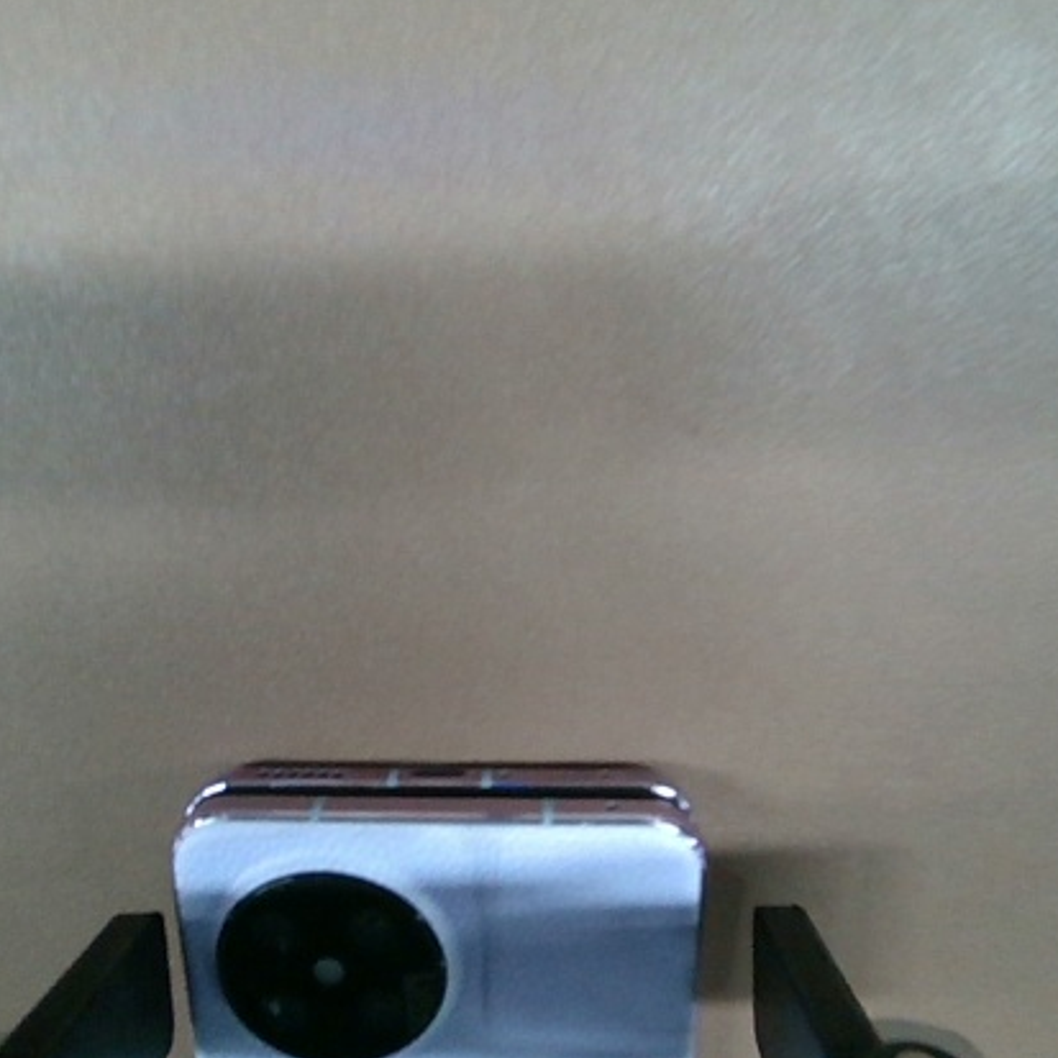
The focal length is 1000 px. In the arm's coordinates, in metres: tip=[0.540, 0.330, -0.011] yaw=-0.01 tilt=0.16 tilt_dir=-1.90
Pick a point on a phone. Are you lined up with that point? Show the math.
Phone: pixel (439, 956)
Going straight down, the gripper lands at: (463, 926)
Error right in the image ≈ 0.000 m
Error up in the image ≈ 0.014 m (measured parallel to the ground, though from here the point appears below the landing spot)
Image right, in the arm's axes = (cos(yaw), sin(yaw)) = (cos(-0.01), sin(-0.01)) = (1.000, -0.010)
Image up, in the arm's axes = (-sin(yaw), cos(yaw)) = (0.010, 1.000)
Move = error right × image right + error up × image up = 0.000 × (1.000, -0.010) + 0.014 × (0.010, 1.000) = (0.000, 0.014) m
New position = tip + move = (0.540, 0.330) + (0.000, 0.014) = (0.540, 0.344) m
Distance to move = √(0.000² + 0.014²) = 0.014 m
Lined up (within 0.02 m)? 0.014 < 0.02, so yes
